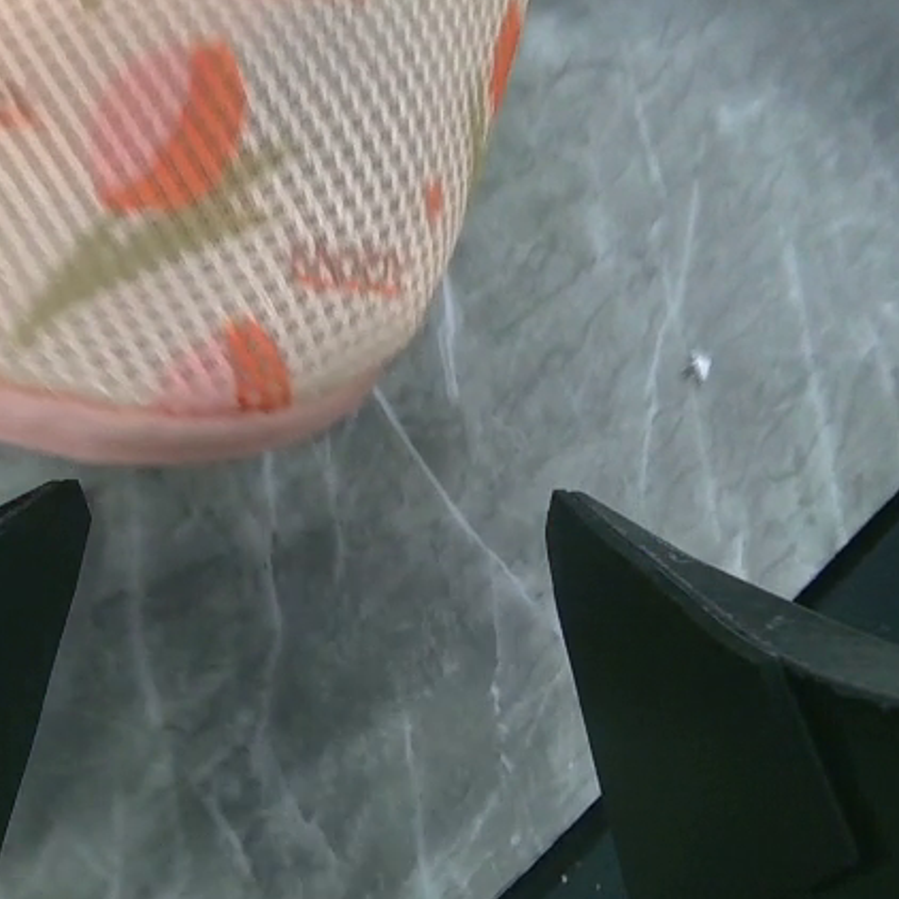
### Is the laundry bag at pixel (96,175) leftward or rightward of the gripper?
left

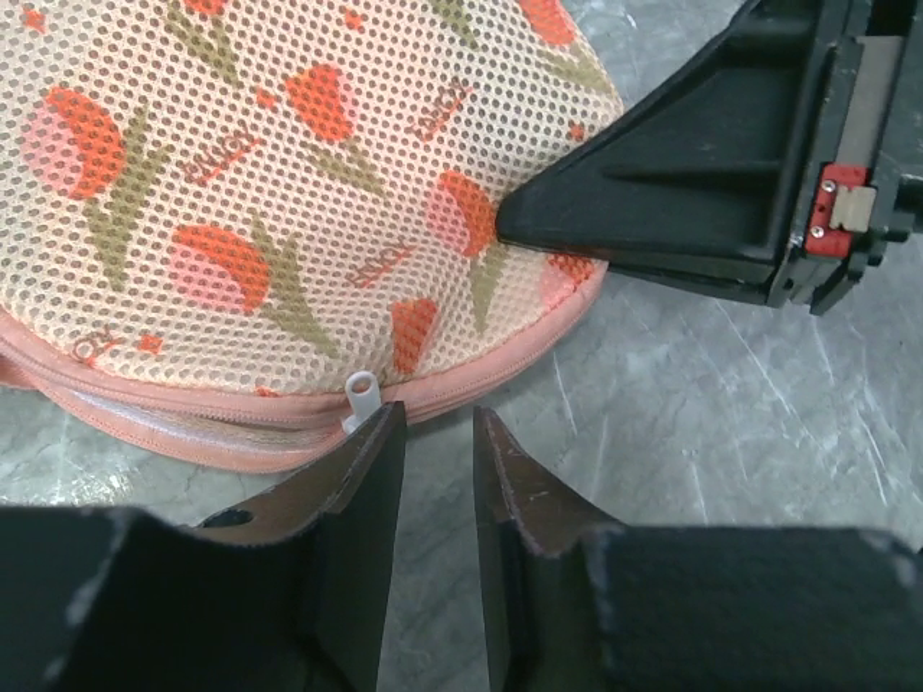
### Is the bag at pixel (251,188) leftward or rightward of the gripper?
left

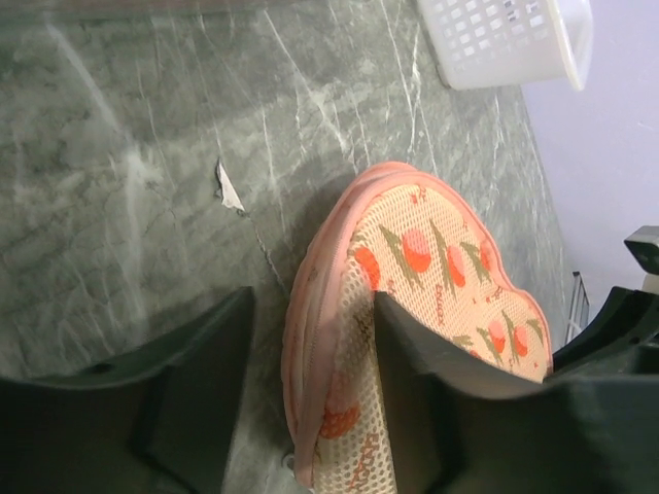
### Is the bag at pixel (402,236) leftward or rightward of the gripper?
right

